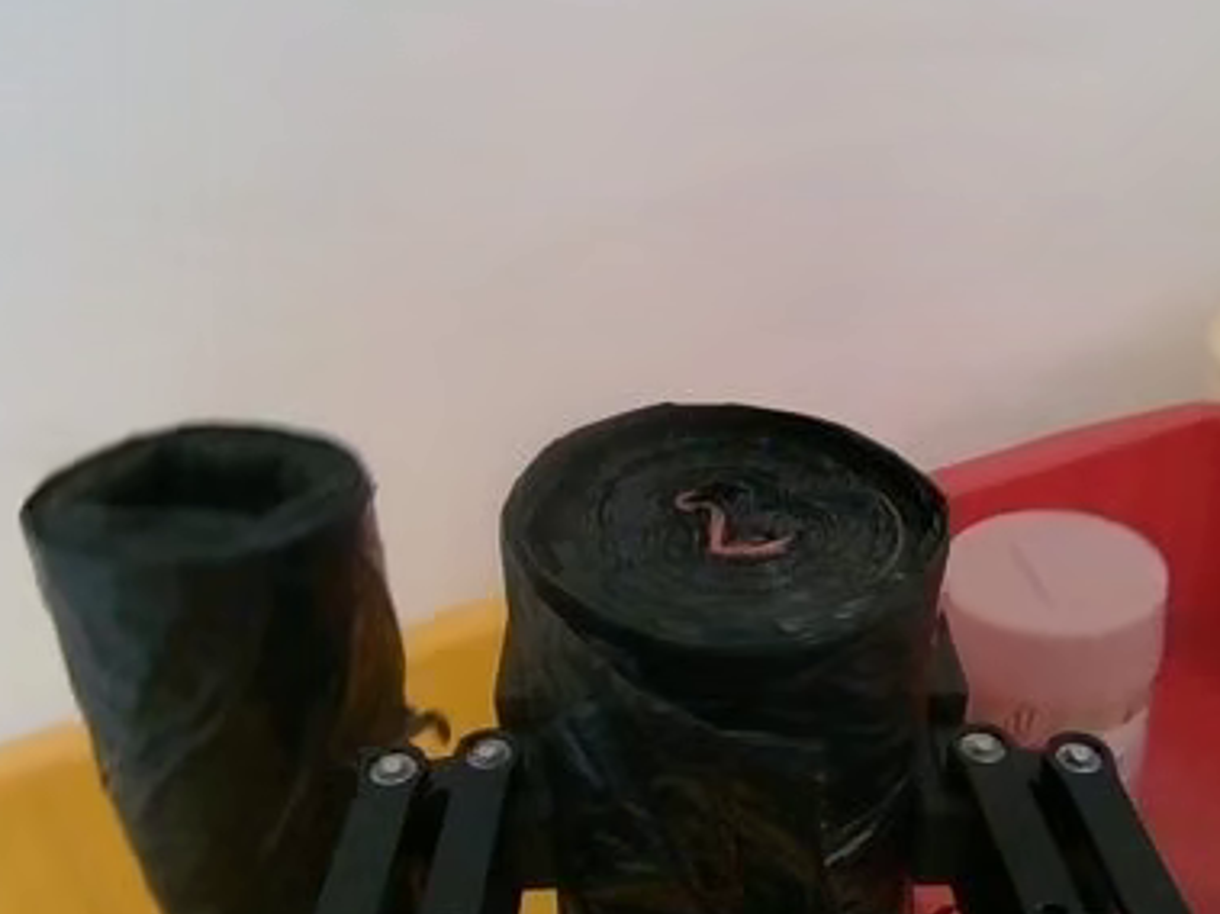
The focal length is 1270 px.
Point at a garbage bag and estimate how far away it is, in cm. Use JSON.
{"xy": [210, 564], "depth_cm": 16.3}
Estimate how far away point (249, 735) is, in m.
0.175
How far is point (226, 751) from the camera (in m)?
0.176
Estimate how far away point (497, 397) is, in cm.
37.3
